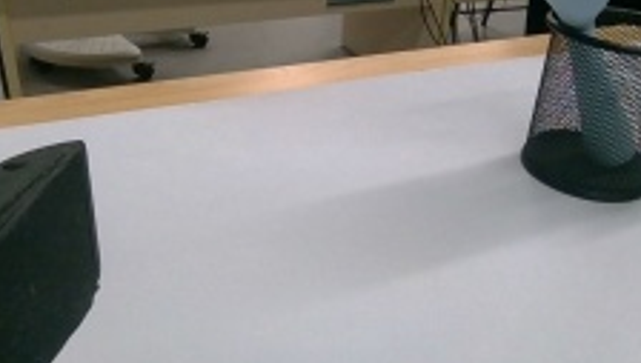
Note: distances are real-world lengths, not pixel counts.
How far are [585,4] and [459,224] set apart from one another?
136 mm

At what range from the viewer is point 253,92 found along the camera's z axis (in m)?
0.538

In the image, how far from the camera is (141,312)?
27.9 centimetres

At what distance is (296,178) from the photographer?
1.251 ft

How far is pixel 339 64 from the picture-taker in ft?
1.979

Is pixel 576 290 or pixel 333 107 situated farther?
pixel 333 107

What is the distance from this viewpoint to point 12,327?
2.80 inches

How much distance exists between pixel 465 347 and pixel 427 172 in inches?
5.74

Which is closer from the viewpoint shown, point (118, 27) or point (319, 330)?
point (319, 330)

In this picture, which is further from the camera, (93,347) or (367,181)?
(367,181)

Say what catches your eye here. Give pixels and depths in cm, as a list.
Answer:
- bare white bench (316,252): 32.2 cm
- cup (613,104): 34.8 cm

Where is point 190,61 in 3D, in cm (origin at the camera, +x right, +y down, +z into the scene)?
(-45.1, -41.8, 212.5)

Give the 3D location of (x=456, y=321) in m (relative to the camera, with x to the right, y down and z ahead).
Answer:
(0.061, 0.062, 0.285)

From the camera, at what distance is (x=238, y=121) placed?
442 mm

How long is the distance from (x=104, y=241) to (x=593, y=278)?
248mm

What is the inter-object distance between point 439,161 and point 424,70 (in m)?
0.163

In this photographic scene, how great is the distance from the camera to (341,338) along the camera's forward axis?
0.894ft

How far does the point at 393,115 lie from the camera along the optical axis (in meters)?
0.464
